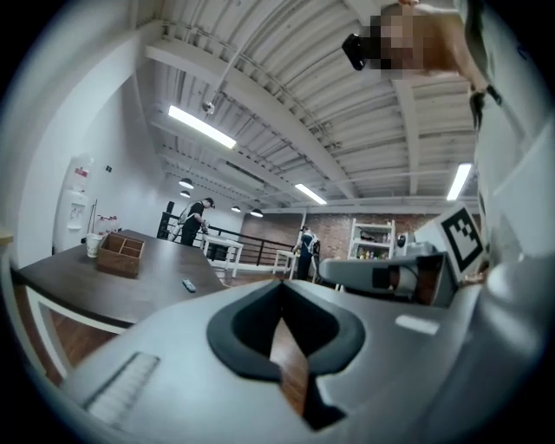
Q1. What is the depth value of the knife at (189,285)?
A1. approximately 0.476m

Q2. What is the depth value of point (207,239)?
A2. approximately 2.344m

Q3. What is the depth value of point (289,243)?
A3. approximately 5.118m

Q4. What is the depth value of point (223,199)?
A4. approximately 5.334m

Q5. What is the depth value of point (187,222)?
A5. approximately 2.257m

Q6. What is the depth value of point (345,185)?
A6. approximately 3.039m

